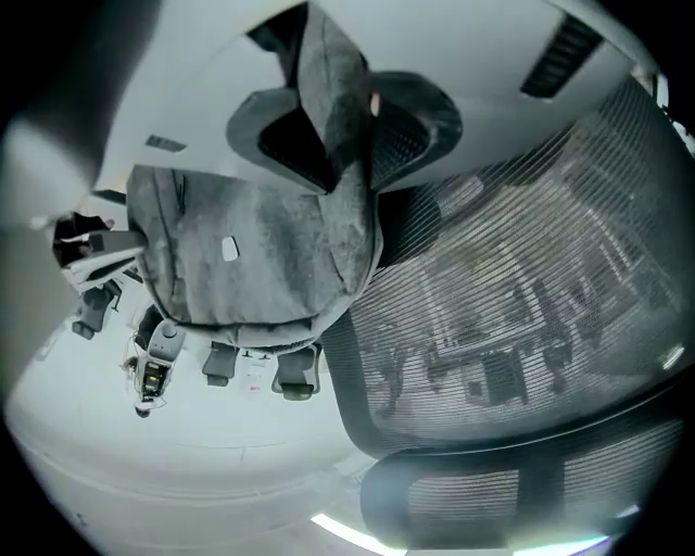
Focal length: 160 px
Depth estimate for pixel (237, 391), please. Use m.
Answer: 1.94
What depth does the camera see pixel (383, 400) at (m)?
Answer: 0.17
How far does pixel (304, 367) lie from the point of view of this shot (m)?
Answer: 1.62
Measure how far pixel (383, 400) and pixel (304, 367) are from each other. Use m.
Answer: 1.76
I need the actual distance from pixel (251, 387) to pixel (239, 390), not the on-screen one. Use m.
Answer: 0.20
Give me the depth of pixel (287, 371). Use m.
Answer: 1.54
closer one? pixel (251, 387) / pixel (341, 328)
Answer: pixel (341, 328)
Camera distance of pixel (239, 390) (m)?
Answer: 1.95
